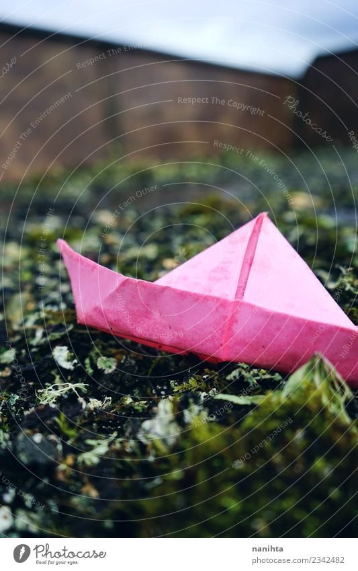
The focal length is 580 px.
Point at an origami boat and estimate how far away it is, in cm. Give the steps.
Position in the image: (223, 305)
Opposite edges: (72, 287), (356, 327)
Size in pixels = √((356 - 72)² + (327 - 287)²) = 287 px
True size ≈ 10.0 cm
Depth = focal length · true size / size in pixels = 580 · 10.0 / 287 = 20.2 cm
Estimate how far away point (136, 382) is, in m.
0.219
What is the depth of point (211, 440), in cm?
17.7
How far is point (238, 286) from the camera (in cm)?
19.9
